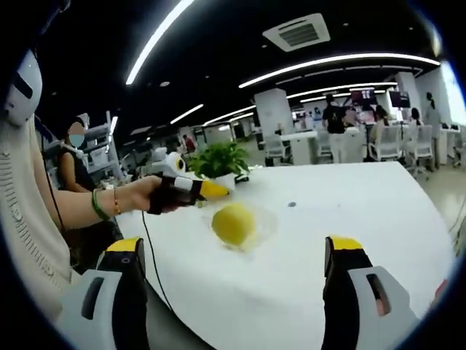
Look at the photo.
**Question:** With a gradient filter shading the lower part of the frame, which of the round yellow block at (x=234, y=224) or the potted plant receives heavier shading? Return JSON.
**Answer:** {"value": "the round yellow block"}

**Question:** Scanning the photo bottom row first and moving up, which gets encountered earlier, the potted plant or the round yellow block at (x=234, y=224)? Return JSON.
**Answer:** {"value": "the round yellow block"}

